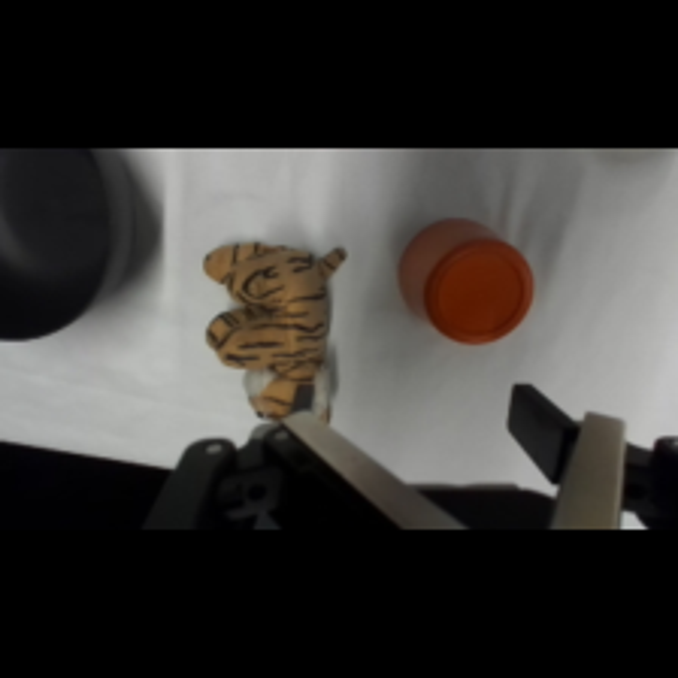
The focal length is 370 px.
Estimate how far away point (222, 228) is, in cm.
27.8
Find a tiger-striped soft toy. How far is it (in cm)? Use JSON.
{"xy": [279, 334], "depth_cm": 23.3}
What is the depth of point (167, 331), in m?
0.31
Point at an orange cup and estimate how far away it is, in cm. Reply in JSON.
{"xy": [458, 276], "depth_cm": 19.3}
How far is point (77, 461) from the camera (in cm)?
35.7
